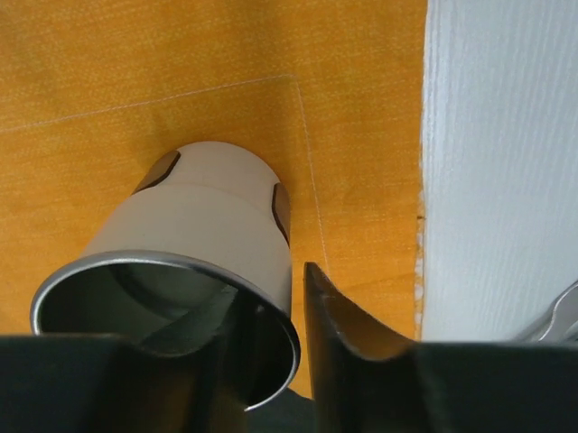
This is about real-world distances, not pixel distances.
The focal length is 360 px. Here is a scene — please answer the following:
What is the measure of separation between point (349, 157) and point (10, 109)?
0.143 m

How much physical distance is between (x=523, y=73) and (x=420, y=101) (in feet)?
0.129

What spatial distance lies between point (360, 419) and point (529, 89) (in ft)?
0.461

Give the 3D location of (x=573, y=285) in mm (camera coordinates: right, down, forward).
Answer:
(162, 37, 198)

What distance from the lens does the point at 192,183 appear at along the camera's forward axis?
121mm

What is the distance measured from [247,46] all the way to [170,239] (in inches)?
3.08

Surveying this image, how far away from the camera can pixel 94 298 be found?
124 mm

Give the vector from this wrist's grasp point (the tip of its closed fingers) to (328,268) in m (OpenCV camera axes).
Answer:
(0.025, 0.006, 0.041)

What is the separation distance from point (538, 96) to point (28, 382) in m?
0.175

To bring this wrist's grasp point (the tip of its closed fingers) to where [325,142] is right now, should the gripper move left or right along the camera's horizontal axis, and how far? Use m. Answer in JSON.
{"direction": "right", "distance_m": 0.019}

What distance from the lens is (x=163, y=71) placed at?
135mm

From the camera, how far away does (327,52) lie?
13.0cm

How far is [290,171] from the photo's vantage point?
0.520 feet

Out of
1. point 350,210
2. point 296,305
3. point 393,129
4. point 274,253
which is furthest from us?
point 296,305

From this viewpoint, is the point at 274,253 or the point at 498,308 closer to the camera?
the point at 274,253

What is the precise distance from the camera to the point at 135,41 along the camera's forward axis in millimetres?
129

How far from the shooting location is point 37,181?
0.539 feet

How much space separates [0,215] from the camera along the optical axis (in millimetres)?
175

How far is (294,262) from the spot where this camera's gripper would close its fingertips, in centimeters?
4.0

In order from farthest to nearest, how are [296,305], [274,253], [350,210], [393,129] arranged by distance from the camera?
[296,305]
[350,210]
[393,129]
[274,253]

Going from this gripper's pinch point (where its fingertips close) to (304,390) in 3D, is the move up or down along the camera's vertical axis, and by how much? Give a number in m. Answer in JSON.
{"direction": "down", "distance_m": 0.107}

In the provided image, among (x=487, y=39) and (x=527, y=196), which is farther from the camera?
(x=527, y=196)

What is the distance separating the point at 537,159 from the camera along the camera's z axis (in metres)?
0.155

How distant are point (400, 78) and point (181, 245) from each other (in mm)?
102

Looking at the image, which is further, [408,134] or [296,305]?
[296,305]

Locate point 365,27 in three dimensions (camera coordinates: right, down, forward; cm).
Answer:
(2.7, -6.8, 12.5)

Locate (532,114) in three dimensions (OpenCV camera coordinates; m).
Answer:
(0.100, -0.043, 0.143)
